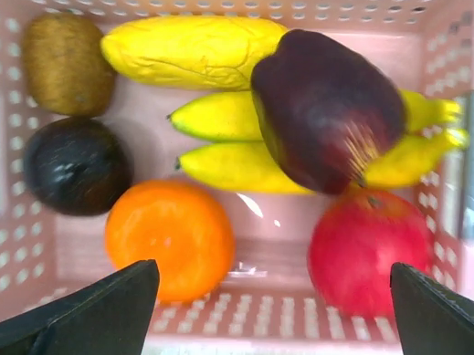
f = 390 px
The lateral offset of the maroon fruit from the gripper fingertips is 2.2 cm right.
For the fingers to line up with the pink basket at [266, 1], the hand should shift 0.8 cm left.
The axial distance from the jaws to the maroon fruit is 6.8 cm.
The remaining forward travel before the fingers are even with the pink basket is 16.7 cm.
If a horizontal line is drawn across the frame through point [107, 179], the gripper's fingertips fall below it.
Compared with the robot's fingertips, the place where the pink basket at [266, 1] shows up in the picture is higher.
